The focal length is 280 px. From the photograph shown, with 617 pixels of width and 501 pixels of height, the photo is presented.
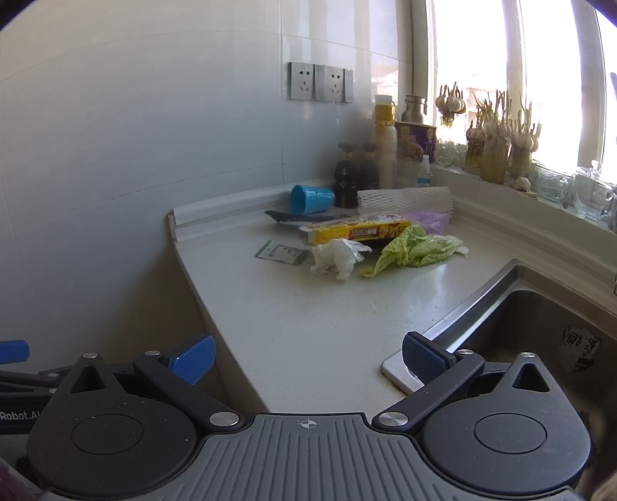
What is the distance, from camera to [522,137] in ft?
1.463

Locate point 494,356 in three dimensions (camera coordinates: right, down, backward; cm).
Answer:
(32.2, 16.3, -42.3)

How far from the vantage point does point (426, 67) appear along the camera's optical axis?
614mm

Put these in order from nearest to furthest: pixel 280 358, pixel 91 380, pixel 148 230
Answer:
pixel 91 380
pixel 280 358
pixel 148 230

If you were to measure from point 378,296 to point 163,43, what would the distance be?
540 millimetres

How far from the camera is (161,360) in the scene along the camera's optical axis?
0.277 feet

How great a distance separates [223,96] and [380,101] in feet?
1.335

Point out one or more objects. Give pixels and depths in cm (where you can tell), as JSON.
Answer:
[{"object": "tipped blue cup", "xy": [311, 199], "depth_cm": 58.2}, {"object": "white foam net roll", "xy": [405, 199]}, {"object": "yellow-capped bottle", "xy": [386, 135], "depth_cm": 61.0}, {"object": "yellow box", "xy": [359, 230], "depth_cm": 39.9}, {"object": "steel sink", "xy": [540, 328], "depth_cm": 37.2}, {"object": "crumpled white tissue", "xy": [336, 256], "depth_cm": 37.3}]

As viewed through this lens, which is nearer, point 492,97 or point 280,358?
point 280,358

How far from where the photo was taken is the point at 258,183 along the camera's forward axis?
572 mm

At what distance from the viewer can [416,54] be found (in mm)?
625

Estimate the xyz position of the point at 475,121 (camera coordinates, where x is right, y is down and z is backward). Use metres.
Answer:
(0.386, -0.342, -0.549)

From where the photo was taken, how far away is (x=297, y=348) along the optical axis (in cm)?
28.1

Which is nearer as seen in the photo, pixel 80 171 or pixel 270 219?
pixel 80 171

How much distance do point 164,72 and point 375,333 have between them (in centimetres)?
52.2

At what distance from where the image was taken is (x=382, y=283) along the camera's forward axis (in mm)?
381

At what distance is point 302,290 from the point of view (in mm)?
371

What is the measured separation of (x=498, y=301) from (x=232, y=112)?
1.831ft
